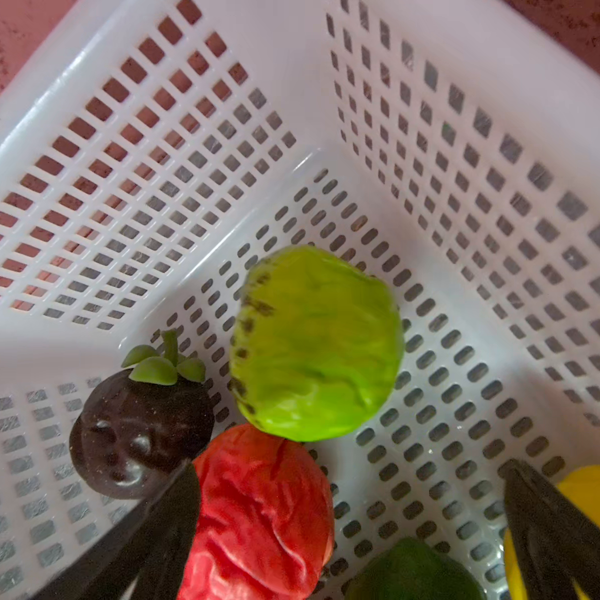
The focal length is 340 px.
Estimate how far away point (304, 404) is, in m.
0.113
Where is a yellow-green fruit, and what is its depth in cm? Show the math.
Pixel: (318, 334)
Endpoints: (235, 328), (399, 364)
Size in pixels = √((399 − 235)² + (364 − 328)²) = 168 px
Actual size ≈ 6.1 cm
Depth = focal length × actual size / size in pixels = 340 × 6.1 / 168 = 12.3 cm
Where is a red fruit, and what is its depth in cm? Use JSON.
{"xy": [261, 551], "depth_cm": 12.0}
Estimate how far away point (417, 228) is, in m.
0.170
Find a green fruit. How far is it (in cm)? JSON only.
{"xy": [411, 573], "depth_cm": 11.9}
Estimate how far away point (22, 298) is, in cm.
17.1
